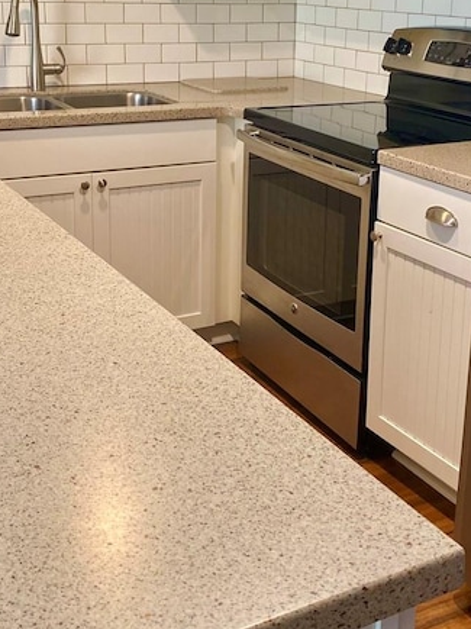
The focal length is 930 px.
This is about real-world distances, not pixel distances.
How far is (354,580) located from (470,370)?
52.2 inches

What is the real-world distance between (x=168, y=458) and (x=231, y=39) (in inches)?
117

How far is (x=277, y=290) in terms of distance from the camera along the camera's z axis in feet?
9.74

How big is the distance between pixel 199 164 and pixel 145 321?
196 cm

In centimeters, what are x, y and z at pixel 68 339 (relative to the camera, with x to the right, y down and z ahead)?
(-20, 3, 114)

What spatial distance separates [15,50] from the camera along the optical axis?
325 cm

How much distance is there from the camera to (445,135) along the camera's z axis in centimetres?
257

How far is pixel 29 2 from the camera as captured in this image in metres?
3.17

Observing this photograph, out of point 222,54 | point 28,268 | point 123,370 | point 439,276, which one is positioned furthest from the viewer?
point 222,54

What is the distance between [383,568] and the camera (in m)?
0.74

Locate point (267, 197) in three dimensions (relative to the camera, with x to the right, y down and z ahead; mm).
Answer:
(103, -377, 2965)

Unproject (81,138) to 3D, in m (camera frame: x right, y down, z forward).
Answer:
(-0.48, -0.56, 2.89)

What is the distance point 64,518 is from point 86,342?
0.38m

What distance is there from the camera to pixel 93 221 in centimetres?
300

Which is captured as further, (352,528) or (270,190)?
(270,190)

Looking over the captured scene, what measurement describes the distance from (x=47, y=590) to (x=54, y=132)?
2314 millimetres

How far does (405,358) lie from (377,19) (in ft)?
4.59

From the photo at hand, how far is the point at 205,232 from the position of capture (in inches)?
126

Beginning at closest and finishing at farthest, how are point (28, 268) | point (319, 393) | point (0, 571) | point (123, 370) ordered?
point (0, 571), point (123, 370), point (28, 268), point (319, 393)

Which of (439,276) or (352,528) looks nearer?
(352,528)

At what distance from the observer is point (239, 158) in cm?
310

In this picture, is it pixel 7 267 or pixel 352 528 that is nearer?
pixel 352 528

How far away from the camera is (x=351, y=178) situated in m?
2.46
